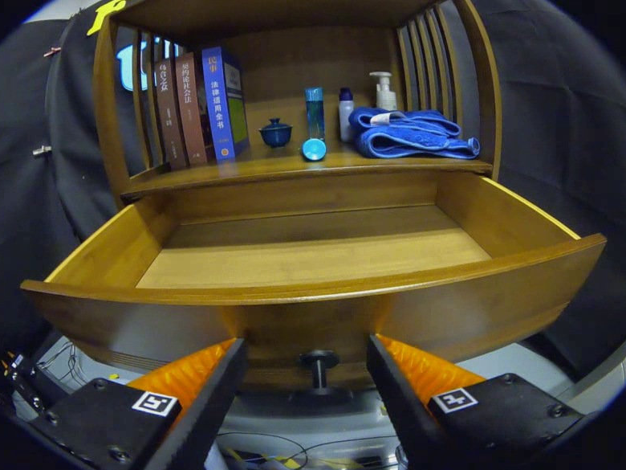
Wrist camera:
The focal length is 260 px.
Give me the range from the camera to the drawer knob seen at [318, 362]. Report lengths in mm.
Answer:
133
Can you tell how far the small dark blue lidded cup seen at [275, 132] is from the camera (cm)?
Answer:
49.1
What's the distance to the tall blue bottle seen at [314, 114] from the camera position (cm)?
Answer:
49.2
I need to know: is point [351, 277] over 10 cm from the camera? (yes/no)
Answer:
Yes.
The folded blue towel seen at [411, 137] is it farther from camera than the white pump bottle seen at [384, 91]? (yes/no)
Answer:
No.
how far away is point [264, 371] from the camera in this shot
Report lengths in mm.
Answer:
149
